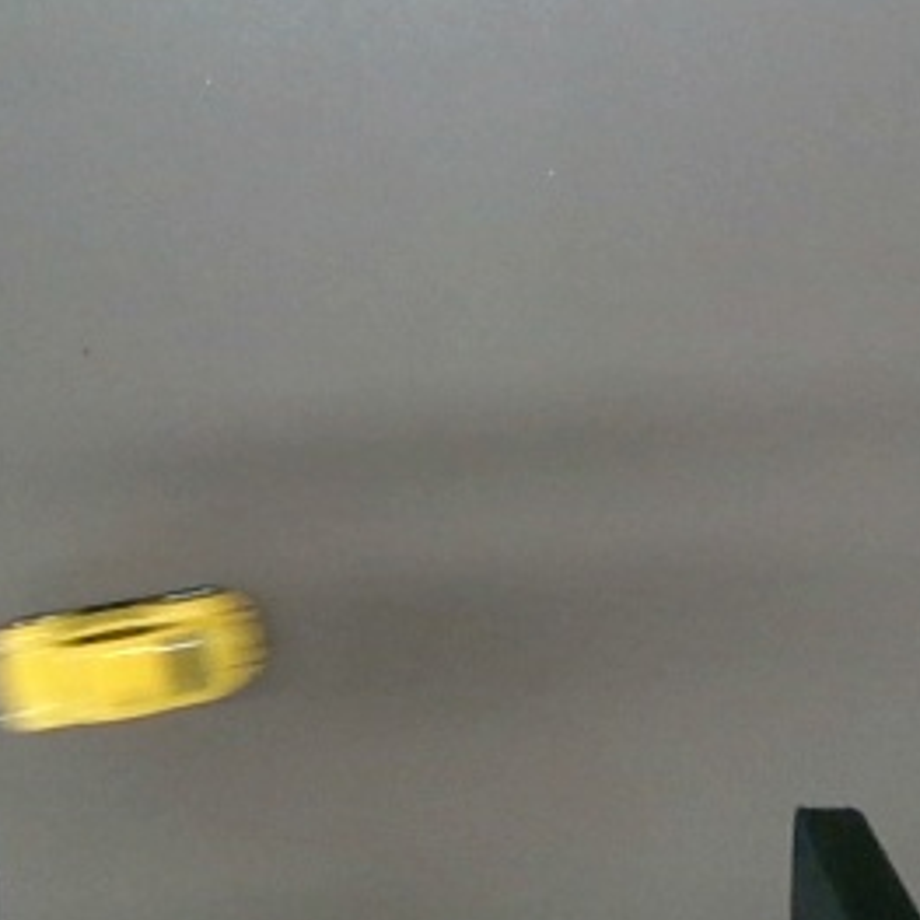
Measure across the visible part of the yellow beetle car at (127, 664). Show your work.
Real span ≈ 4.8 cm
Edge pixels: (116, 602), (136, 715)
Apparent span = √((136 - 116)² + (715 - 602)²) = 115 px
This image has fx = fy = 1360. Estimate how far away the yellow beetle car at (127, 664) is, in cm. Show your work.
Distance from the camera = focal length × real span / apparent span = 1360 × 4.8 / 115 = 56.8 cm
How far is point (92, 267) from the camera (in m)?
0.570
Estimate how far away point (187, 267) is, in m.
0.569
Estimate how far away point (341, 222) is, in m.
0.566
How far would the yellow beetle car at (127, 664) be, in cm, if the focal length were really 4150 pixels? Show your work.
Distance from the camera = focal length × real span / apparent span = 4150 × 4.8 / 115 = 173.2 cm
